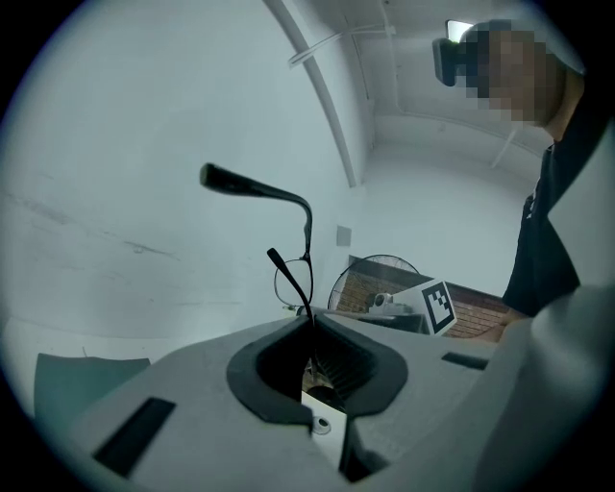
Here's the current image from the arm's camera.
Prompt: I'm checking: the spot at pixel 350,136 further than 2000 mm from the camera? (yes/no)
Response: no

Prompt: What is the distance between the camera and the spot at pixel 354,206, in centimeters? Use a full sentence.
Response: The camera is separated from the spot at pixel 354,206 by 151.4 cm.

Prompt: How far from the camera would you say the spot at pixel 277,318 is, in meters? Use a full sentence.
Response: The distance from the camera to the spot at pixel 277,318 is 0.880 m.

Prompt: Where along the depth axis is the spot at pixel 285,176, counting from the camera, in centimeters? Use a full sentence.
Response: Seen from the camera, the spot at pixel 285,176 lies at a depth of 65.7 cm.

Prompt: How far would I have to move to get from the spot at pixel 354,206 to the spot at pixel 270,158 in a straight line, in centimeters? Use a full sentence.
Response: The distance from the spot at pixel 354,206 to the spot at pixel 270,158 is 116.5 cm.

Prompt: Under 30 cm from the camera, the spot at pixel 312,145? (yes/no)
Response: no

